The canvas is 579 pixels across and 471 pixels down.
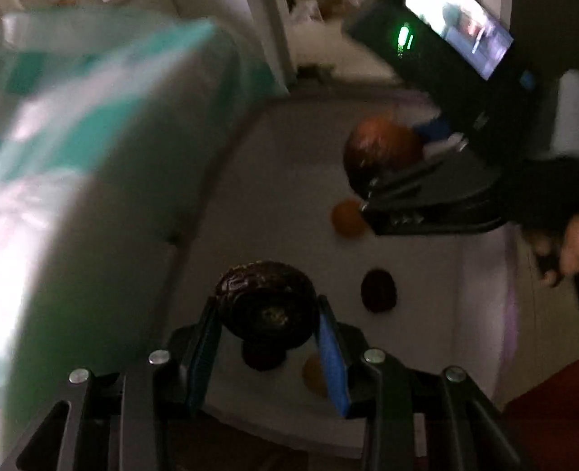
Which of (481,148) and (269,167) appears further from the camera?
(269,167)

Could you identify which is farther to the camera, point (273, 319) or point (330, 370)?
point (273, 319)

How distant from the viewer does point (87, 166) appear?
3.95 inches

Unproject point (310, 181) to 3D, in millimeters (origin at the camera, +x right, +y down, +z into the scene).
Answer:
(30, -74, 376)

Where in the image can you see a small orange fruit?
(317, 377)

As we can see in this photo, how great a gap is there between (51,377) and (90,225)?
0.066m

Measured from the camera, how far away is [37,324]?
6.7 cm

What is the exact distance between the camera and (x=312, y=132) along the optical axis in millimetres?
339

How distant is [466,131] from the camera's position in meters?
0.086

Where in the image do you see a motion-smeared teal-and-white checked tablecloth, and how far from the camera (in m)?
(58,174), 0.100 m

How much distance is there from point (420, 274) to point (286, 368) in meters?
0.175

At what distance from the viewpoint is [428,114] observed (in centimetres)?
27.4

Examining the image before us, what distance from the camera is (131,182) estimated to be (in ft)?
0.367

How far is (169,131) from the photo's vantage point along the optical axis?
0.132 m

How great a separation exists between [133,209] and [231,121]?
0.185 m

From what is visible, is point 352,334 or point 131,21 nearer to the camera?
point 352,334

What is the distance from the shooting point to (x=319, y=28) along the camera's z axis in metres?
1.886

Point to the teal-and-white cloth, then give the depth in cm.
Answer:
(44, 192), 9.5 cm

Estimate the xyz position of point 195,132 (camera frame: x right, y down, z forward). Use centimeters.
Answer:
(-5.7, -6.4, 15.6)

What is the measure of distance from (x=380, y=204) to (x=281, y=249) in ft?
0.669
